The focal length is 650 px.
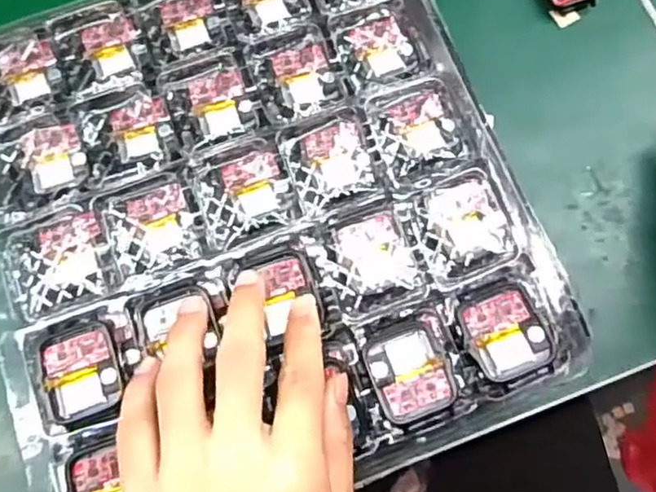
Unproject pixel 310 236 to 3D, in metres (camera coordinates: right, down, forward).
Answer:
(-0.009, -0.005, 0.334)

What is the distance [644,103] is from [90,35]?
35.2cm

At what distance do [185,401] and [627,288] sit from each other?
0.267 metres

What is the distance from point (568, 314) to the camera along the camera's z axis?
321 mm

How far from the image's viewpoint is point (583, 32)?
431mm

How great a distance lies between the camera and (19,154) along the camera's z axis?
13.79 inches

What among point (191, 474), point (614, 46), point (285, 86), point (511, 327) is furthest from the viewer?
point (614, 46)

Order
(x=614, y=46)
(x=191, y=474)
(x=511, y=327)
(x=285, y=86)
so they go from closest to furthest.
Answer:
(x=191, y=474)
(x=511, y=327)
(x=285, y=86)
(x=614, y=46)

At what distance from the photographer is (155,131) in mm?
357

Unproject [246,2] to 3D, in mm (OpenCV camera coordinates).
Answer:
(-49, -146, 378)

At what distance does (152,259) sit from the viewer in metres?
0.335

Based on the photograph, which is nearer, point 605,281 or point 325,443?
point 325,443

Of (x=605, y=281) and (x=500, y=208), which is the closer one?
(x=500, y=208)

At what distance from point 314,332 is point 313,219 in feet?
0.199

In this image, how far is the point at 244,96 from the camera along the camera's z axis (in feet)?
1.171

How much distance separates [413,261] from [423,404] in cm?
7.0

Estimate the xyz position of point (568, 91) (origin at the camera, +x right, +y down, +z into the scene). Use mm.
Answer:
(160, -103, 426)

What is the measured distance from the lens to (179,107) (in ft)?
1.165

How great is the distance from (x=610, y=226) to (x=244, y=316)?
0.792ft

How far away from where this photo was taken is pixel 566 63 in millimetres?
429

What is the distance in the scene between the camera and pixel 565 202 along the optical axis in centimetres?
40.6

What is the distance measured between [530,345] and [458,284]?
0.146 feet

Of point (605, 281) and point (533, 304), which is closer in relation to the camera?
point (533, 304)
